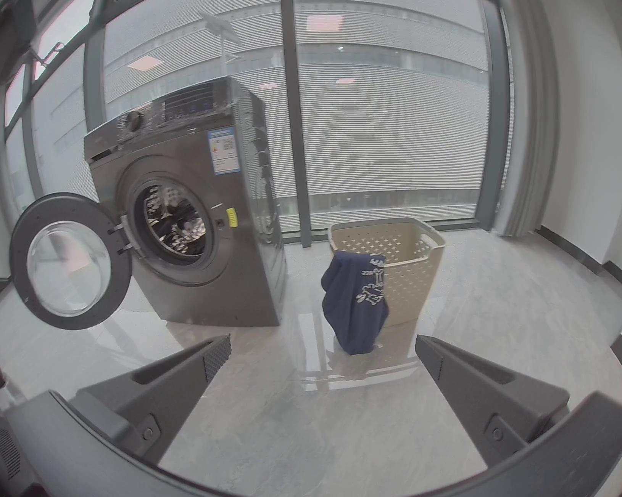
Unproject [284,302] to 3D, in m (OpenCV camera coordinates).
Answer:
(-0.121, 0.248, 0.888)

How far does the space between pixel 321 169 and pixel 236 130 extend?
861 mm

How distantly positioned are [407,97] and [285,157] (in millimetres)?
875

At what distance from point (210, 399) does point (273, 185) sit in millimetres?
821

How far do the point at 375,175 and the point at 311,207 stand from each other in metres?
0.485

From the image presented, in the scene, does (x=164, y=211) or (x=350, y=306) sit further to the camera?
(x=164, y=211)

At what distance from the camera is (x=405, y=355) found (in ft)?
1.967

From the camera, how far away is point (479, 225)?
1.338 metres

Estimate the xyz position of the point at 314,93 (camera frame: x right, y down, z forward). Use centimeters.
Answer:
(1.4, -90.5, 96.2)

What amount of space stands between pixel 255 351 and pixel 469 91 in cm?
198.9

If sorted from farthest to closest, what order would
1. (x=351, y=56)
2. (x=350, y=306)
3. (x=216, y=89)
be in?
1. (x=351, y=56)
2. (x=350, y=306)
3. (x=216, y=89)

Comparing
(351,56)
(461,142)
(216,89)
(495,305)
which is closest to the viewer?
(216,89)

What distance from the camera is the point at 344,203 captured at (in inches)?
52.18

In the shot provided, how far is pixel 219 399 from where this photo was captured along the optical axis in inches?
20.32

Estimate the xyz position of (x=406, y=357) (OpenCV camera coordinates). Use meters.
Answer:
(0.325, 0.381, 0.591)

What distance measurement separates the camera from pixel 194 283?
64.8 cm

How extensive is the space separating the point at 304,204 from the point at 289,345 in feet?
2.543

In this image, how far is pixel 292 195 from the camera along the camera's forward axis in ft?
4.074

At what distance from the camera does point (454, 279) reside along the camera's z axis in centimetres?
88.0

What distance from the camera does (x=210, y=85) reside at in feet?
1.125

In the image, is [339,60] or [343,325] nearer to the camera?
[343,325]

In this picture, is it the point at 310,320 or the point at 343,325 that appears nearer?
the point at 343,325

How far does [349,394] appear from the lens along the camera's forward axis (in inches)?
20.40
